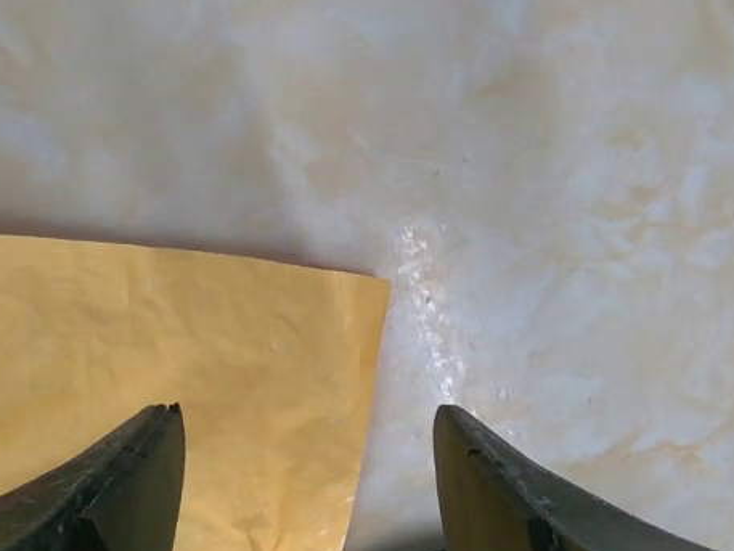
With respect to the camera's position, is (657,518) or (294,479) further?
(657,518)

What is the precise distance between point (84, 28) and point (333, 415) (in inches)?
5.50

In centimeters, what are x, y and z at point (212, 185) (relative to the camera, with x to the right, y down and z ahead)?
(-4.8, -2.7, 21.3)

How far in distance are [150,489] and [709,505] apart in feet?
0.69

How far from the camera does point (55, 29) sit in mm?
203

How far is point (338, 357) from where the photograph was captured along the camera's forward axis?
0.22 metres

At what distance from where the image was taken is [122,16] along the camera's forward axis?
0.675ft

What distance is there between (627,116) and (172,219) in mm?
147

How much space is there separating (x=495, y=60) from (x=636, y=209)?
0.219 feet

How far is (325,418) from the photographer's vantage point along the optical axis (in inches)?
8.70

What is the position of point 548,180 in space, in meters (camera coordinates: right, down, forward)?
(0.057, -0.030, 0.228)

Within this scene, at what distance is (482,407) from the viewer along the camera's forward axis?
9.11 inches

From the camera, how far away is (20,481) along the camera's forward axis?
213mm

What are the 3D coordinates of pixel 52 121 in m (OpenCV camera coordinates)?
(-0.095, -0.046, 0.205)

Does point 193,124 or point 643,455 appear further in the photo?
point 643,455

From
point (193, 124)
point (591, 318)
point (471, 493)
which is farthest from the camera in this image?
point (591, 318)

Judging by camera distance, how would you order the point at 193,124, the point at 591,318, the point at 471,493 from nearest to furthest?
1. the point at 471,493
2. the point at 193,124
3. the point at 591,318

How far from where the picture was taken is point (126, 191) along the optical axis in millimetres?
210

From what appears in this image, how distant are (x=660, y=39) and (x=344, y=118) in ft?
0.34

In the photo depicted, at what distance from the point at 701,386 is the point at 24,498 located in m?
0.22

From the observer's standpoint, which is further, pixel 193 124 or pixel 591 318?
pixel 591 318

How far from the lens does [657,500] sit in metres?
0.24

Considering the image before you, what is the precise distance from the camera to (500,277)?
228 mm
